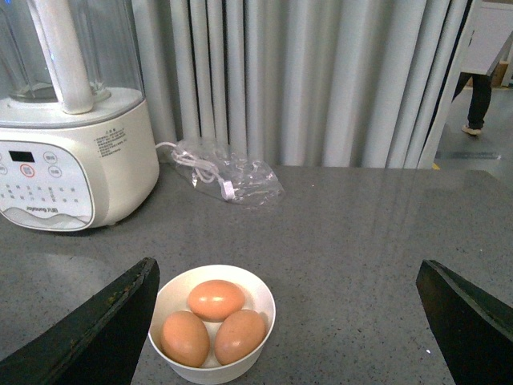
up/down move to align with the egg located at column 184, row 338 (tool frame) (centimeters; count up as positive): -17.6
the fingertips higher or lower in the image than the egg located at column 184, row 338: higher
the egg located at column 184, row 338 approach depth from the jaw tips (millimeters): 101
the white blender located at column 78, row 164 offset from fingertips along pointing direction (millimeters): 280
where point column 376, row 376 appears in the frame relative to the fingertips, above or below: below
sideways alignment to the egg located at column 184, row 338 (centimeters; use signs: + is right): -7.1
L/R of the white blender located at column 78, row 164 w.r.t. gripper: left
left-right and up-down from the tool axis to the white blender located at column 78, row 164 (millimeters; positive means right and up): (-227, -91)
